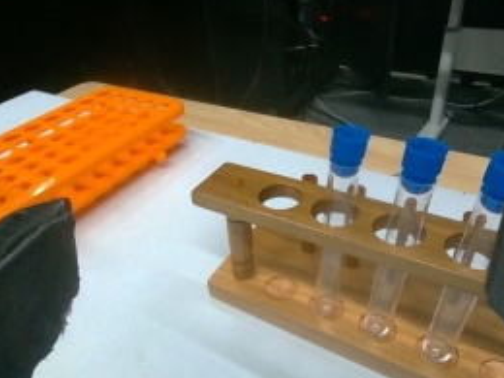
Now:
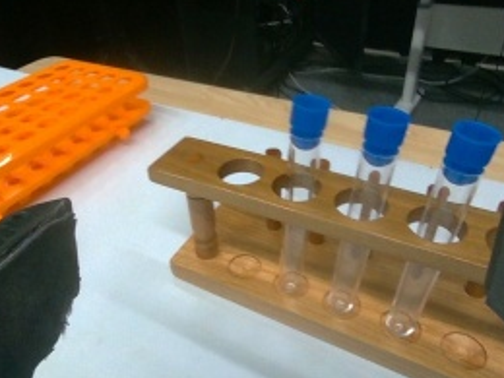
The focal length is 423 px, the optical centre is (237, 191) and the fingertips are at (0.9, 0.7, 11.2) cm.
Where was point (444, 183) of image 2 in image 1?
[481, 210]
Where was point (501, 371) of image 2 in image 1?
out of view
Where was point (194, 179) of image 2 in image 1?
[235, 203]
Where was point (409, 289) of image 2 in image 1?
[447, 315]
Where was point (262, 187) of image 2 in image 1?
[301, 211]
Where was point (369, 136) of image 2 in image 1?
[407, 165]
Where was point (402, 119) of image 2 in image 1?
[441, 149]
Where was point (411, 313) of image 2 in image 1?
[448, 338]
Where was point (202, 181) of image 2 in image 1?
[243, 205]
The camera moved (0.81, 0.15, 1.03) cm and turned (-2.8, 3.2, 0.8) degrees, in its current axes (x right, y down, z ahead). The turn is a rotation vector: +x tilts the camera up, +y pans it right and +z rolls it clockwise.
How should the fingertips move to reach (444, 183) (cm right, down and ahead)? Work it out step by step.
Same point in image 1: (481, 210)
Lens distortion: small
Without the rotation = (481, 210) rotated by (2.8, -3.2, -0.8) degrees = (450, 186)
Parallax in x = 450 − 444 = 6 px, too small to triangulate
Depth by eye ≈ 15.9 cm
Right of the camera = (x − centre x) × depth / focal length = (444 − 237) × 15.9 / 423 = 7.8 cm
Down from the camera = (y − centre y) × depth / focal length = (183 − 191) × 15.9 / 423 = -0.3 cm
From the fingertips = (right, down, depth) − fingertips = (7.8, -0.3, 15.9) − (0.9, 0.7, 11.2) = (6.9, -1.0, 4.7) cm
Between the fingers? no
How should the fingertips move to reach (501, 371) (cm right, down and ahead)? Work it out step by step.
Same point in image 1: out of view, so can't triangulate
Depth by eye ≈ 19.1 cm
Right of the camera = (x − centre x) × depth / focal length = (501 − 237) × 19.1 / 423 = 11.9 cm
Down from the camera = (y − centre y) × depth / focal length = (371 − 191) × 19.1 / 423 = 8.1 cm
From the fingertips = (right, down, depth) − fingertips = (11.9, 8.1, 19.1) − (0.9, 0.7, 11.2) = (11.0, 7.4, 7.9) cm
Between the fingers? no
